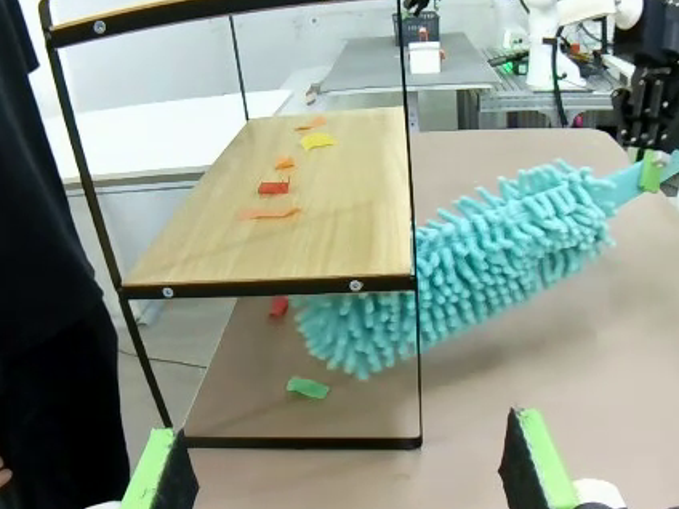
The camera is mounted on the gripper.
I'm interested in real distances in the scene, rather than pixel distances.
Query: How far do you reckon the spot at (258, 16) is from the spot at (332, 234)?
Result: Looks like 3.229 metres.
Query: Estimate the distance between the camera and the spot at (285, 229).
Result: It's 0.428 metres away.
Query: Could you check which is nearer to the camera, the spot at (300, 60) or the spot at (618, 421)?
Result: The spot at (618, 421) is nearer the lens.
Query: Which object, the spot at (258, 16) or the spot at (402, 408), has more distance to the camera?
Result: The spot at (258, 16), I'd say.
